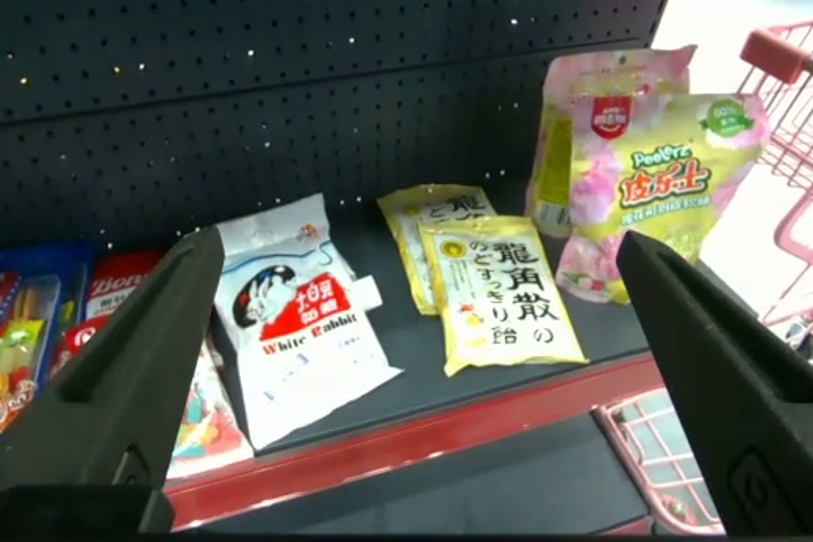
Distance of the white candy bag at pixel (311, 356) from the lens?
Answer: Depth: 455 mm.
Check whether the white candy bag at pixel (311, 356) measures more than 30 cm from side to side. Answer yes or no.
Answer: No
